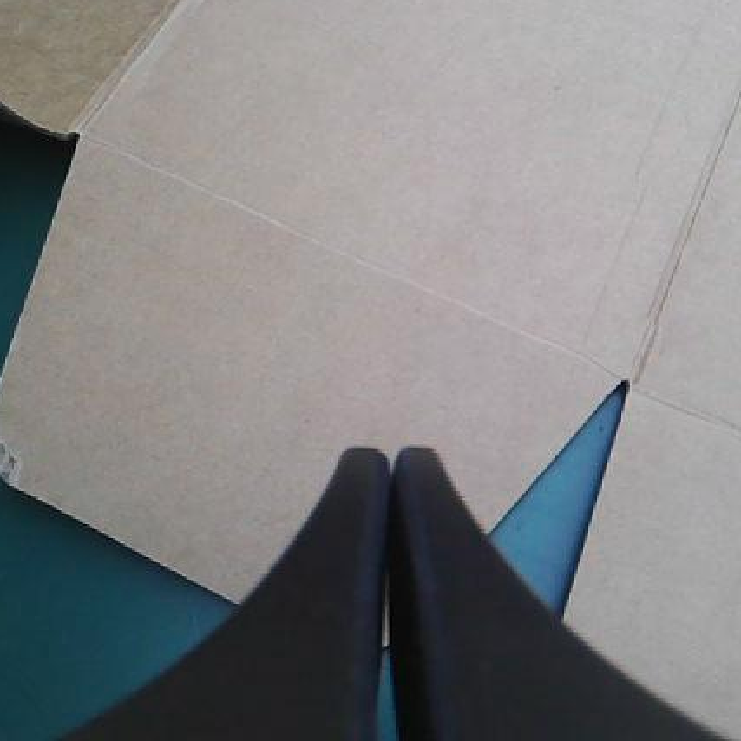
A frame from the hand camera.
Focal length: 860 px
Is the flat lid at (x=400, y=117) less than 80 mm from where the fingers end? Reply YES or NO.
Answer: NO
